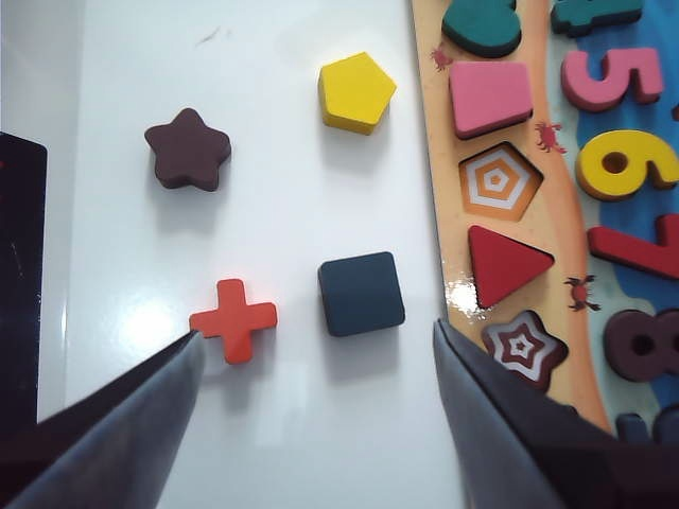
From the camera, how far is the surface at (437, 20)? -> 24.2 cm.
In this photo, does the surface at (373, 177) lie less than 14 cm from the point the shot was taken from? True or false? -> False.
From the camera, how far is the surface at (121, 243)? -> 21.6 cm.
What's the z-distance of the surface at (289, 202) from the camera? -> 22.6 cm.
